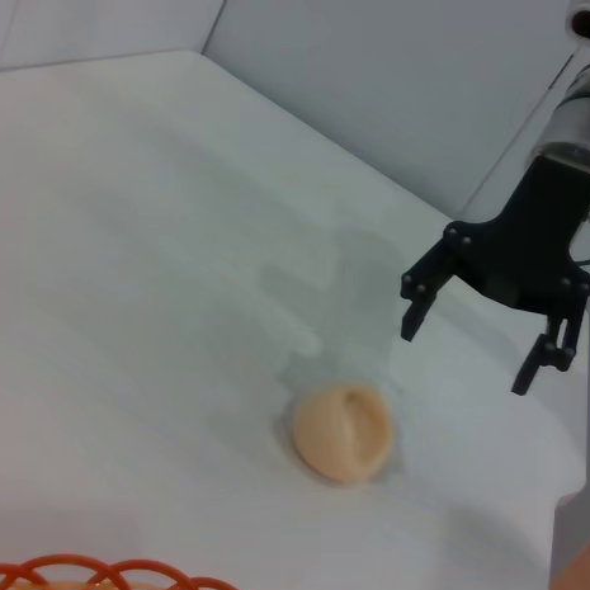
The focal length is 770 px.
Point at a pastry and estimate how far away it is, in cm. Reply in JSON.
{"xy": [344, 433], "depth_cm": 45.1}
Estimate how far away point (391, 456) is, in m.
0.506
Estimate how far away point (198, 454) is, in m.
0.422
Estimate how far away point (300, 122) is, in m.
0.954
